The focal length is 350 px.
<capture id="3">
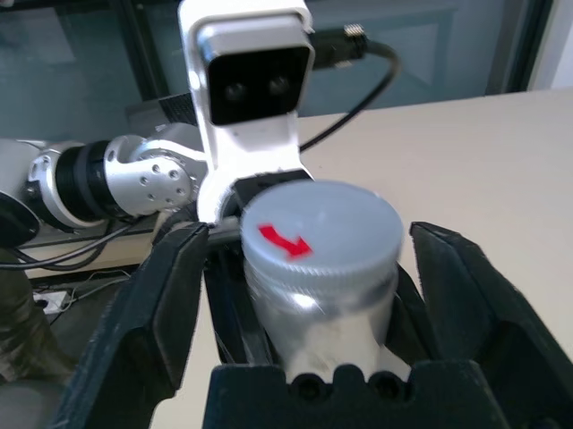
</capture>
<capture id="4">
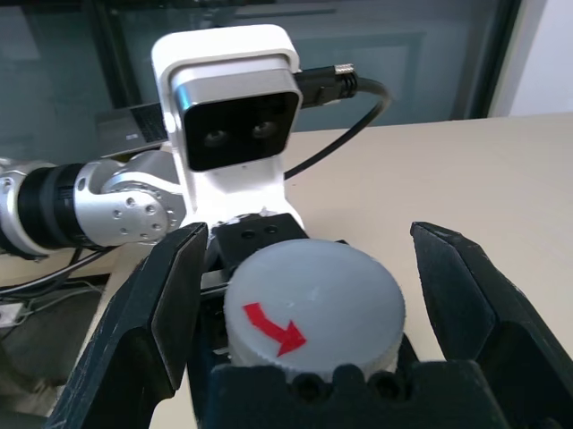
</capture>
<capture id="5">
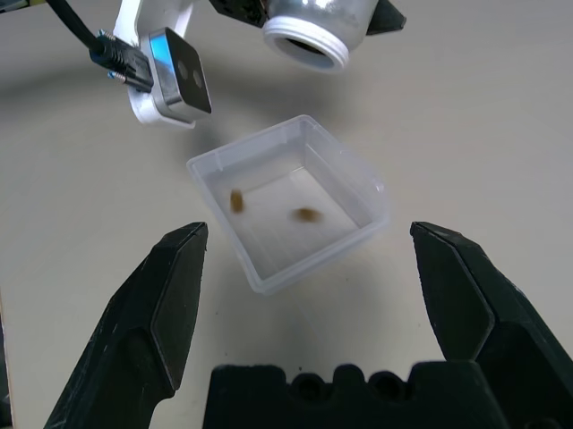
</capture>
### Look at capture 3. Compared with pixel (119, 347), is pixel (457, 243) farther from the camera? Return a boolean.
True

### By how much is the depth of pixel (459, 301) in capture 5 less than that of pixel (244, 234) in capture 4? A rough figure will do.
6 cm

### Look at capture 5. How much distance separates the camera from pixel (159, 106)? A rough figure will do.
18 cm

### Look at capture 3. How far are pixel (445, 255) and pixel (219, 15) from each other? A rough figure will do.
12 cm

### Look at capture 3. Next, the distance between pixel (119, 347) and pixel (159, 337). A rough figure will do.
1 cm

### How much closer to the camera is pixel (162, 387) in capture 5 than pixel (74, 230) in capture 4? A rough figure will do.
14 cm

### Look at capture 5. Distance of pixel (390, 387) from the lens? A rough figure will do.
6 cm

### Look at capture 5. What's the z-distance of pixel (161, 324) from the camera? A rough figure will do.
8 cm

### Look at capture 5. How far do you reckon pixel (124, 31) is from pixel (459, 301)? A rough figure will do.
19 cm

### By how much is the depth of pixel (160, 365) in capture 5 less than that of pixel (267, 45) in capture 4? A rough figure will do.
5 cm

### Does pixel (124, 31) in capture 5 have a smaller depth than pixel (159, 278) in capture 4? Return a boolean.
False

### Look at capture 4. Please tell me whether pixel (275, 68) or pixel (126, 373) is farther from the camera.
Pixel (275, 68)

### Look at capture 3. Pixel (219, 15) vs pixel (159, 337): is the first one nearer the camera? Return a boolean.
False

